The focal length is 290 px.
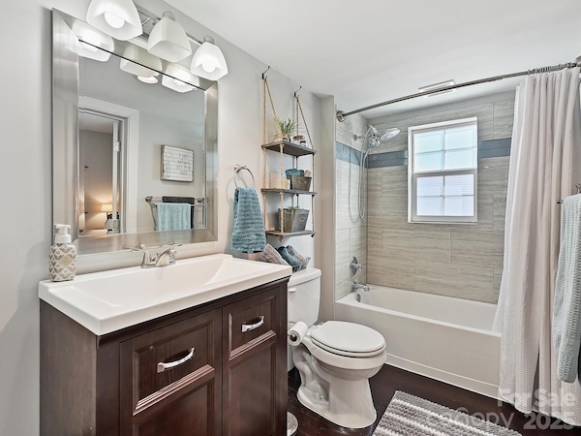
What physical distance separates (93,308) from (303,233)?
4.85ft

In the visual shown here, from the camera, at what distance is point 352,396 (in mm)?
1680

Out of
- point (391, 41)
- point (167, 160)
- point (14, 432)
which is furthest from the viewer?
point (391, 41)

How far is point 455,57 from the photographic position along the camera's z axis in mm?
1951

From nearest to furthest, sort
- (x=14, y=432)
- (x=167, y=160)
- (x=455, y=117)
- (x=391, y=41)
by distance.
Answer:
(x=14, y=432) < (x=167, y=160) < (x=391, y=41) < (x=455, y=117)

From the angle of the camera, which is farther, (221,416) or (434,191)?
(434,191)

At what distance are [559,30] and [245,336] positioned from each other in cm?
237

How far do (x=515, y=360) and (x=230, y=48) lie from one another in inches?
102

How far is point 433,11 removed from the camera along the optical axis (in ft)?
4.91

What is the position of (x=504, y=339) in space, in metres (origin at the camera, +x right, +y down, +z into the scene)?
(1.35, 0.77, 1.86)

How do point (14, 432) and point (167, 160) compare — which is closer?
point (14, 432)

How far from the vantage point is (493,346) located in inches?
76.1

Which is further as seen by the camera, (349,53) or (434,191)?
(434,191)

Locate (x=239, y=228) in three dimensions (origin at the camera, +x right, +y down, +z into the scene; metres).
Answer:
(-0.30, 0.06, 1.70)

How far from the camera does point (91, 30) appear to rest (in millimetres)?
1146

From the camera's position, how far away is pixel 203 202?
1.64 meters

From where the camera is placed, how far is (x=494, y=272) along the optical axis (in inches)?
102

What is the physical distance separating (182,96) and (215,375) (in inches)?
53.0

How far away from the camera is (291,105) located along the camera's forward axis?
7.48 feet

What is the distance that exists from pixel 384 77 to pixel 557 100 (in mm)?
1083

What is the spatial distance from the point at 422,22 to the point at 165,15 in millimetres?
1345

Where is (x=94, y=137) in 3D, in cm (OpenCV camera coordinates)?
(-82, -34, 119)

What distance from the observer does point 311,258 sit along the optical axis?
2520 mm
